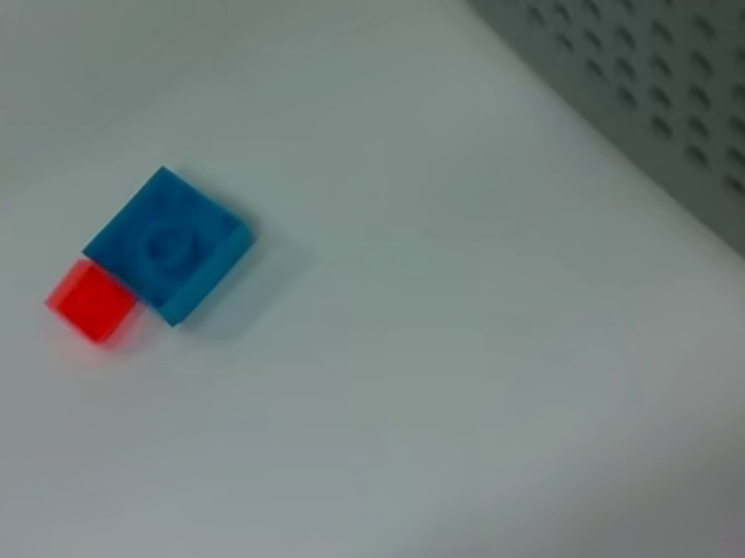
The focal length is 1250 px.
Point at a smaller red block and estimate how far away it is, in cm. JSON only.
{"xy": [94, 299], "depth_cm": 32.4}
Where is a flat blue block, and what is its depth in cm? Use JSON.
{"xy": [169, 243], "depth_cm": 32.6}
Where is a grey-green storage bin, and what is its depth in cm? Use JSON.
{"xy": [712, 15], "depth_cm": 21.9}
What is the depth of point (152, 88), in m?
0.365
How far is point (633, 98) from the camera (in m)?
0.269
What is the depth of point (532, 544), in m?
0.270
